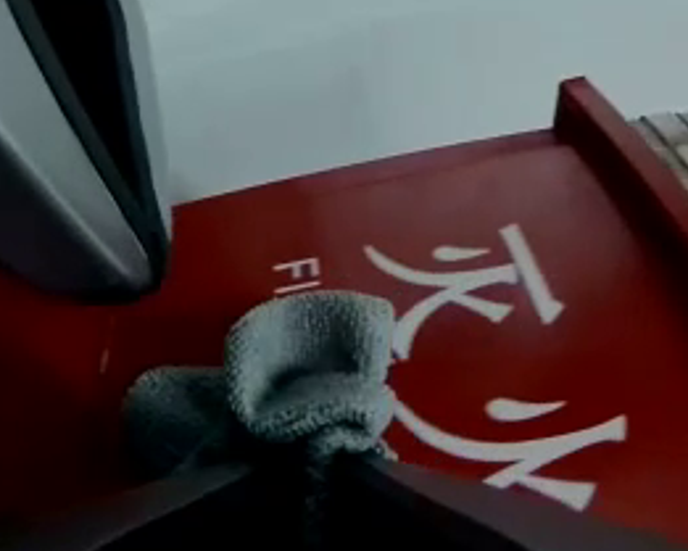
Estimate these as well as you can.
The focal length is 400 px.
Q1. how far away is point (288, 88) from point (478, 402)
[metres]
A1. The distance from point (478, 402) to point (288, 88) is 0.349m.

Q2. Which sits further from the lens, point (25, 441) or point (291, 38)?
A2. Out of point (291, 38) and point (25, 441), the one further from the camera is point (291, 38).

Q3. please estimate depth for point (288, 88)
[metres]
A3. Looking through the camera, point (288, 88) is about 0.368m away.

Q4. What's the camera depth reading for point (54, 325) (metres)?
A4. The camera is separated from point (54, 325) by 0.161m.

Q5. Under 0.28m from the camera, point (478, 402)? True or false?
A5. true

